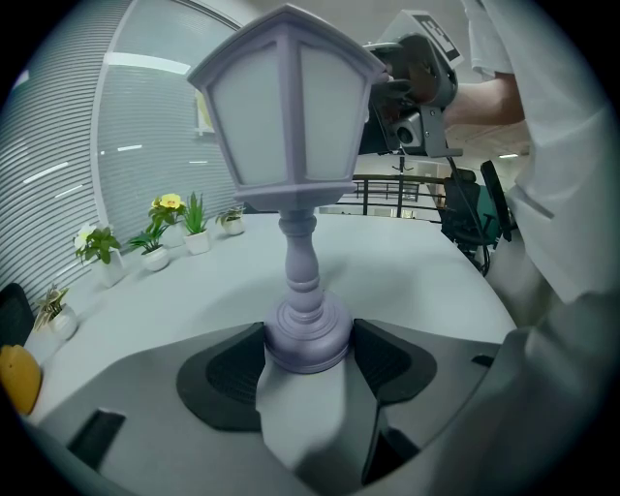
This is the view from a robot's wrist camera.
The point at x=416, y=144 is how far from the camera? Answer in a sentence.
Answer:
It's about 0.103 metres away.
Figure out whether the point at x=391, y=232 or the lamp at x=288, y=136 is nearer the camera. Tell me briefly.
Answer:
the lamp at x=288, y=136
Depth-wise, the point at x=257, y=341 or the point at x=371, y=246: which comes first? Answer in a sentence.
Answer:
The point at x=257, y=341 is nearer.
which one is more distant the point at x=267, y=319 or the point at x=195, y=261
Answer in a sentence.
Answer:
The point at x=195, y=261 is deeper.
What's the camera's distance to the point at x=381, y=325? Tell me briefly.
Answer:
Somewhere near 0.074 metres.
